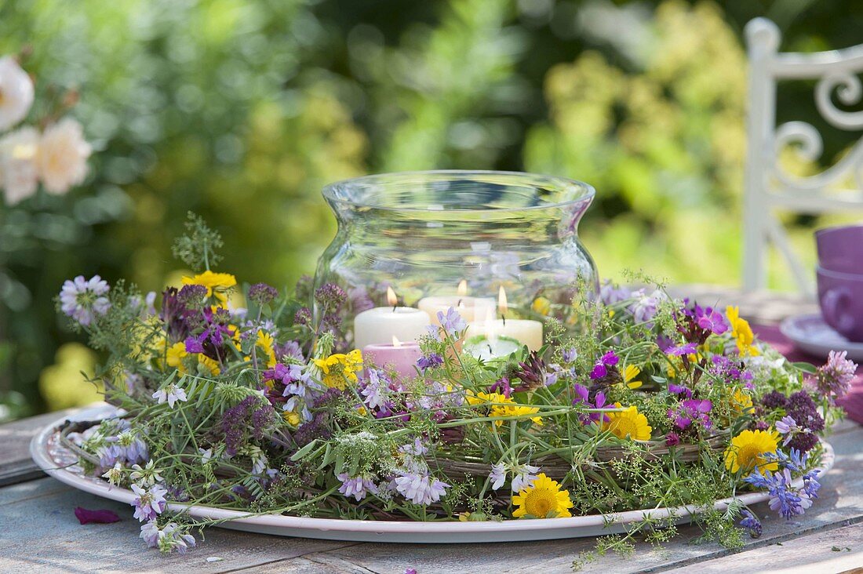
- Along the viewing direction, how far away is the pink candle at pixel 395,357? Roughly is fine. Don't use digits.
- nine hundred sixty-one millimetres
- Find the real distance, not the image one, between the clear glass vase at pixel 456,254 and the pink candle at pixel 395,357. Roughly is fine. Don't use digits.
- seventy-four millimetres
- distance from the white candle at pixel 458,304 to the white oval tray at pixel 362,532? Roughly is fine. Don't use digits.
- one hundred seventy-three millimetres
